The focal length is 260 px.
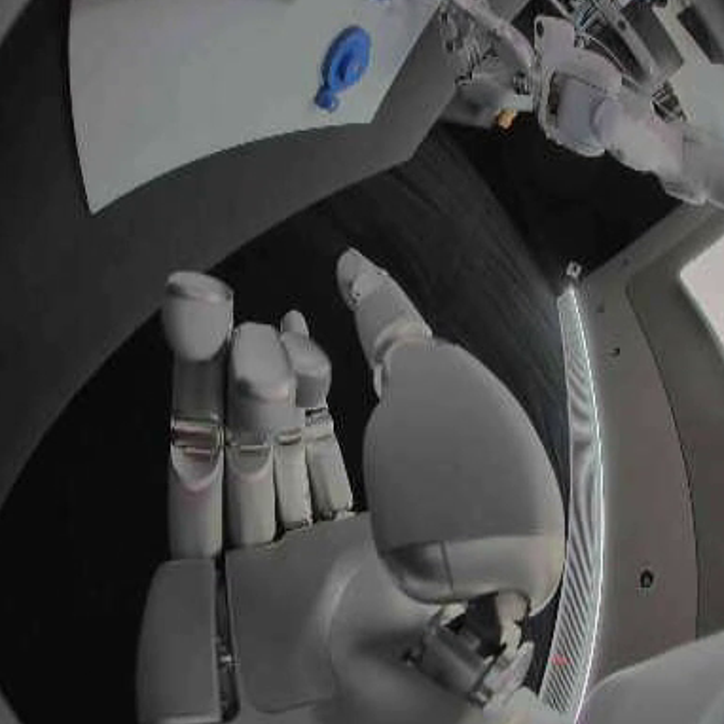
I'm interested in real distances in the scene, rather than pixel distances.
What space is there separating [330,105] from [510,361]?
1788 mm

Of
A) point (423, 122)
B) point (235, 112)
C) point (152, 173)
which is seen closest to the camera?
point (152, 173)

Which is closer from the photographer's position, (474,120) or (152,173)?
(152,173)

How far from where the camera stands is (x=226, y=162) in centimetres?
18.8

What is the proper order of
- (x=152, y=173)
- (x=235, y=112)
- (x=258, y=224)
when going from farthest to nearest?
(x=258, y=224) > (x=235, y=112) > (x=152, y=173)

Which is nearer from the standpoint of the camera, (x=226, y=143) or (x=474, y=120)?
(x=226, y=143)

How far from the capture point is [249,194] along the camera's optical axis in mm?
256

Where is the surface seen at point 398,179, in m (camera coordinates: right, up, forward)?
(0.244, 0.948, 1.487)

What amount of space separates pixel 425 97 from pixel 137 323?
2.043ft

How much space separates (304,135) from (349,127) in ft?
0.347

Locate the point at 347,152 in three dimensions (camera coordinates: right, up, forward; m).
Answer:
(-0.023, 0.291, 0.386)

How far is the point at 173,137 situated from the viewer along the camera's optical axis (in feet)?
0.398

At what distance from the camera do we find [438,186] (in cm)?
173.6

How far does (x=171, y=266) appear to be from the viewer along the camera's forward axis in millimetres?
216

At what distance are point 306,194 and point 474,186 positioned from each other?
7.901 ft

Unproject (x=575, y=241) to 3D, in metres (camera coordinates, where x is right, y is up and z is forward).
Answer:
(2.656, 1.207, 2.403)

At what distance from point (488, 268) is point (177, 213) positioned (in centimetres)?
203.6

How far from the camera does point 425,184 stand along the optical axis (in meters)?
1.641

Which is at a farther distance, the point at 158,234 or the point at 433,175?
the point at 433,175

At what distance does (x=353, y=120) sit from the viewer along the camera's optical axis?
0.309 meters

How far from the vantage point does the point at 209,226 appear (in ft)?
0.768

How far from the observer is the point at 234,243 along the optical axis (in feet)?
0.997

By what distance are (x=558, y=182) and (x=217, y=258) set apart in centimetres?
357.6
